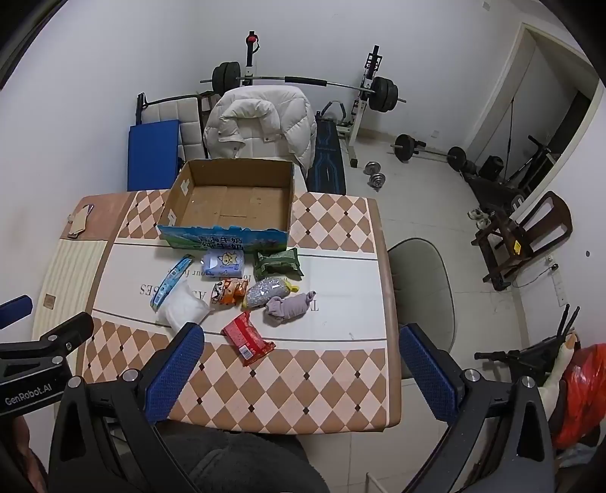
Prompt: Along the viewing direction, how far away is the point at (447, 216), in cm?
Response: 171.3 cm

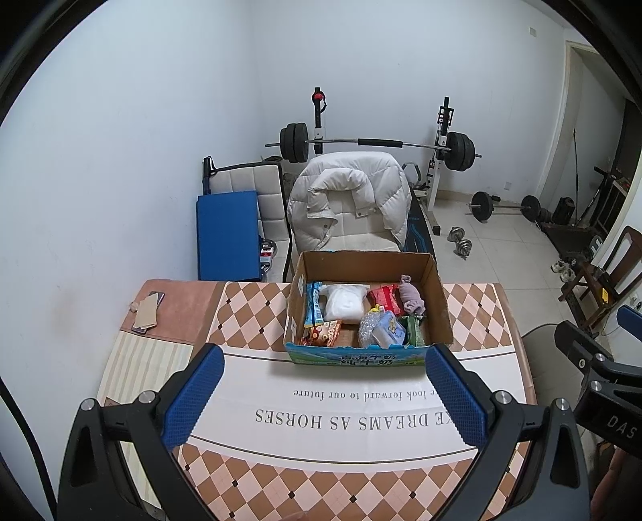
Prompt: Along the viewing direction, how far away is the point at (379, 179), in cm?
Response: 102.7 cm

